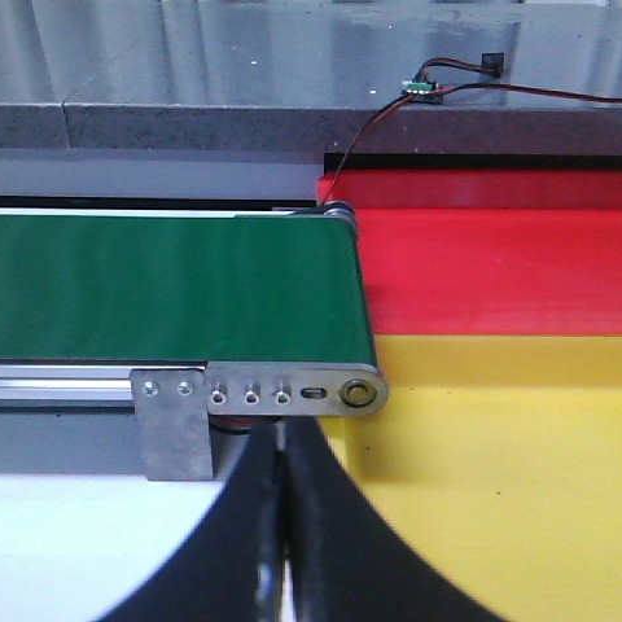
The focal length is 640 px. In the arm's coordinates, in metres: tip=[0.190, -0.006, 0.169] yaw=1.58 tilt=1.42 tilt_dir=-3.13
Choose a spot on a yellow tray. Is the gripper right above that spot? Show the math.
Yellow tray: pixel (531, 460)
Going straight down, the gripper lands: below the picture
Gap right in the picture ≈ 0.120 m
Gap up in the picture ≈ 0.157 m
Picture right, in the arm's axes = (cos(yaw), sin(yaw)) = (cos(1.58), sin(1.58)) = (-0.009, 1.000)
Picture up, in the arm's axes = (-sin(yaw), cos(yaw)) = (-1.000, -0.009)
Move = gap right * picture right + gap up * picture up = 0.120 * (-0.009, 1.000) + 0.157 * (-1.000, -0.009) = (-0.158, 0.119) m
Goal = tip + move = (0.190, -0.006) + (-0.158, 0.119) = (0.032, 0.113) m
Distance to move = sqrt((-0.158)^2 + 0.119^2) = 0.198 m
Lined up (within 0.02 m)? 0.198 >= 0.02, so no
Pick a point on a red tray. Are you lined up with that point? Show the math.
Red tray: pixel (471, 252)
Going straight down, the gripper lands: below the picture
Gap right in the picture ≈ 0.147 m
Gap up in the picture ≈ 0.380 m
Picture right, in the arm's axes = (cos(yaw), sin(yaw)) = (cos(1.58), sin(1.58)) = (-0.009, 1.000)
Picture up, in the arm's axes = (-sin(yaw), cos(yaw)) = (-1.000, -0.009)
Move = gap right * picture right + gap up * picture up = 0.147 * (-0.009, 1.000) + 0.380 * (-1.000, -0.009) = (-0.381, 0.144) m
Goal = tip + move = (0.190, -0.006) + (-0.381, 0.144) = (-0.191, 0.138) m
Distance to move = sqrt((-0.381)^2 + 0.144^2) = 0.407 m
Lined up (within 0.02 m)? 0.407 >= 0.02, so no
